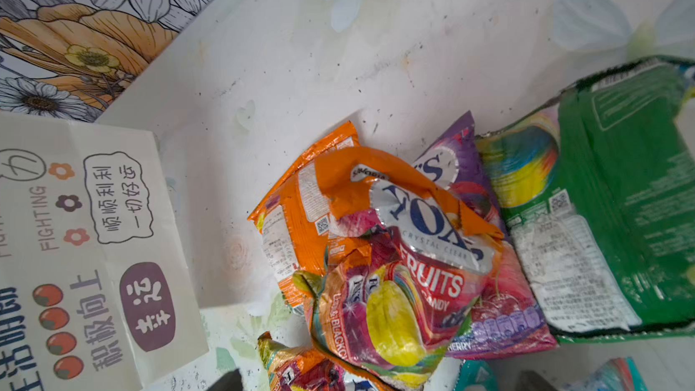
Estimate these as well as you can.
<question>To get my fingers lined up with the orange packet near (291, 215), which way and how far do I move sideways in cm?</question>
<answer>left 7.0 cm</answer>
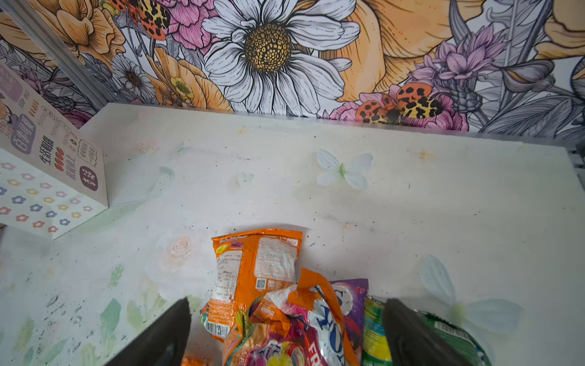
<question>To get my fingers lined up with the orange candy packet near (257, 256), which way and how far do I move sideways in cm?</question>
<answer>left 3.6 cm</answer>
